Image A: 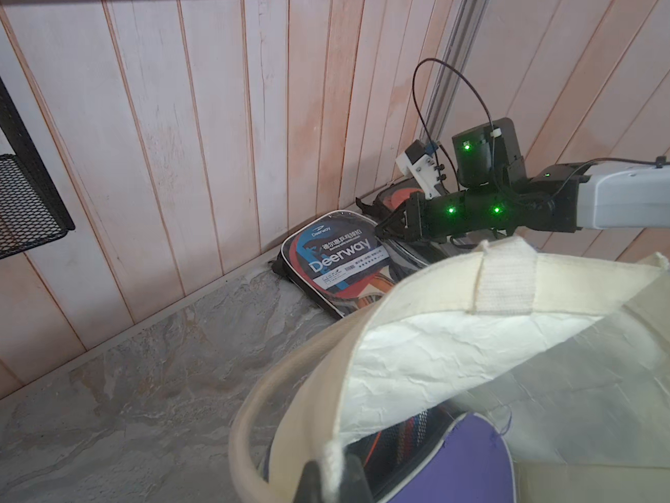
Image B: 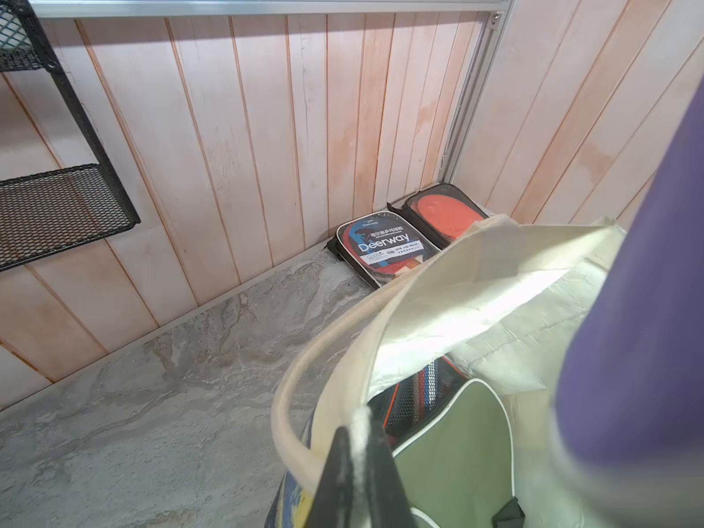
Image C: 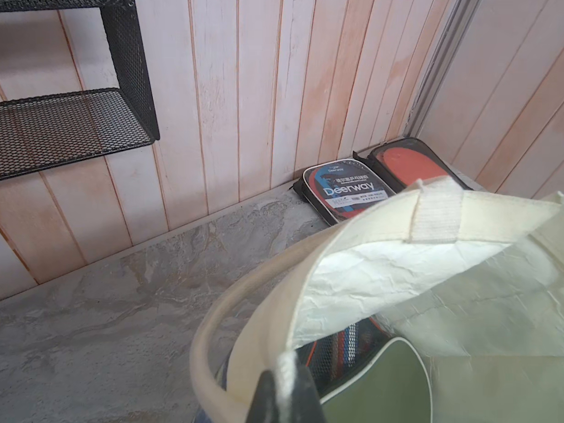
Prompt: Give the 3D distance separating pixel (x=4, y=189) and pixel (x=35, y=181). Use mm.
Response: It's about 30 millimeters.

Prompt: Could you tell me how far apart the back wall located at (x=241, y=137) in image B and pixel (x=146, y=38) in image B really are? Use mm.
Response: About 130 millimeters.

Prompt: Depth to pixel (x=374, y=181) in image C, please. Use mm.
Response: It's 620 millimeters away.

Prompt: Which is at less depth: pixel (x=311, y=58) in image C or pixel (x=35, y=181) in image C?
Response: Pixel (x=35, y=181) in image C, it seems.

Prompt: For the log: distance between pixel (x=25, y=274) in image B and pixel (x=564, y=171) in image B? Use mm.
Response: Straight line: 880 millimeters.

